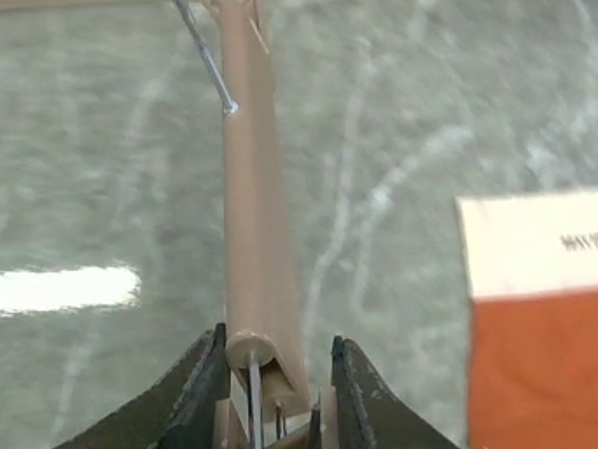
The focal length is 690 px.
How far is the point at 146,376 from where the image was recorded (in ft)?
1.336

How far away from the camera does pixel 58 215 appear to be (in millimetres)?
414

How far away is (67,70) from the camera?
43.6cm

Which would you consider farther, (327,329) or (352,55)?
(352,55)

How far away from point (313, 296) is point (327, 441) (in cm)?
33.1

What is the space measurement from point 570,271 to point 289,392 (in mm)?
420

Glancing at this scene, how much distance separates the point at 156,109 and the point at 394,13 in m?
0.194

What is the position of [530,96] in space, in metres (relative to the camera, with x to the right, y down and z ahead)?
(0.179, -0.098, 0.532)

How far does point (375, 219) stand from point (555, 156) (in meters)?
0.162

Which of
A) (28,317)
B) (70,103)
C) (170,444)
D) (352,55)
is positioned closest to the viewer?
(170,444)

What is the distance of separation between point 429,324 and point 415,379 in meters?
0.040

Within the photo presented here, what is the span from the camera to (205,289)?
42.9cm

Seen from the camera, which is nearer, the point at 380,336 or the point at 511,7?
the point at 380,336

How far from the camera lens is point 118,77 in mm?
445

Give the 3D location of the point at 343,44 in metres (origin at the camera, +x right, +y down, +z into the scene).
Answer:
(0.032, -0.128, 0.497)

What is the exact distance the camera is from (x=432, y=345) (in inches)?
18.18

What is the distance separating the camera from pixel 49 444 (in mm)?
384

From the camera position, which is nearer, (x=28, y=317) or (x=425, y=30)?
(x=28, y=317)

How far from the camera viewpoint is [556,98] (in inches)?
21.23

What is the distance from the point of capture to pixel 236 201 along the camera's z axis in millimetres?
168

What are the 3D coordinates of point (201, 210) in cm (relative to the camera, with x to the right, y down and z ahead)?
(-6.2, -0.8, 44.0)

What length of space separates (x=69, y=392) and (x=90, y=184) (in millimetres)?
126

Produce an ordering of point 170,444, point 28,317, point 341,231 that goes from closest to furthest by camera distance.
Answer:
point 170,444 → point 28,317 → point 341,231
